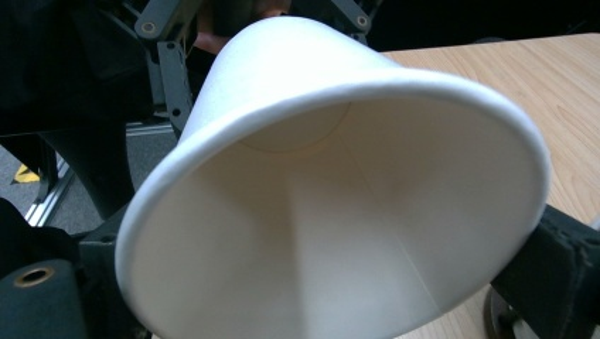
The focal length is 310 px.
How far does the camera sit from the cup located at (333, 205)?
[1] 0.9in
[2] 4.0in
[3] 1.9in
[2] 4.0in

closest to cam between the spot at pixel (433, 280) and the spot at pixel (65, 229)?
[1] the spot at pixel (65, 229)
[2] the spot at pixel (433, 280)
[2] the spot at pixel (433, 280)

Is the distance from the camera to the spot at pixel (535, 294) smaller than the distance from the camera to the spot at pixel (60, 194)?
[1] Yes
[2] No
[1] Yes

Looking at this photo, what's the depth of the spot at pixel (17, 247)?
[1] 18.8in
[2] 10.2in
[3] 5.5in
[2] 10.2in

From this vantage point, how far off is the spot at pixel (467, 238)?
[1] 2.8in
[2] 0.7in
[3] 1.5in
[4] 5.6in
[1] 2.8in

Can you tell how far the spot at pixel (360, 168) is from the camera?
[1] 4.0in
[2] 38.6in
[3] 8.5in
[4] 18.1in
[1] 4.0in

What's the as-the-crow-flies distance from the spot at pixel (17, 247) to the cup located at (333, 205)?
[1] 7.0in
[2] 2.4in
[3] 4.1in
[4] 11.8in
[4] 11.8in

